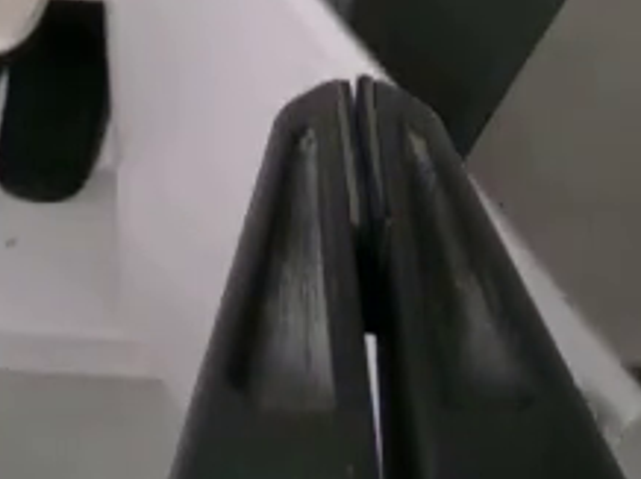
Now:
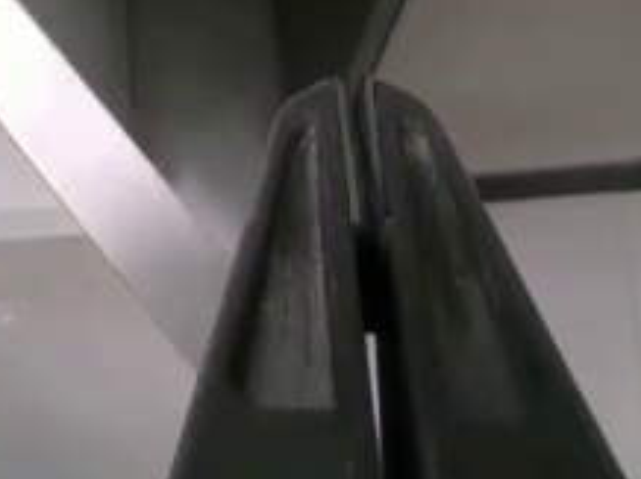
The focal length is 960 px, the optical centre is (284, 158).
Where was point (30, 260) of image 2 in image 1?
[67, 393]
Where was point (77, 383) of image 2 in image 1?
out of view
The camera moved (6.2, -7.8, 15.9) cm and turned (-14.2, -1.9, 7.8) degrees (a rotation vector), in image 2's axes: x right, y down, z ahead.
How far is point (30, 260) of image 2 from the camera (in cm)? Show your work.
In image 1: (67, 393)
Lens distortion: small
Without the rotation = (67, 393) rotated by (14.2, 1.9, -7.8) degrees = (123, 174)
Shift in x = 123 − 30 = 93 px
Pixels from centre = 123 − 284 = -161 px
Depth = (focal length × move right − pixels from centre × move ahead) / shift = (960 × 6.2 − (-161) × 15.9) / 93 = (5952 − (-2559.9)) / 93 = 8511.9 / 93 = 91.5 cm
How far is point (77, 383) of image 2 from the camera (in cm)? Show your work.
In image 1: out of view, so can't triangulate
Estimated depth ≈ 90.9 cm
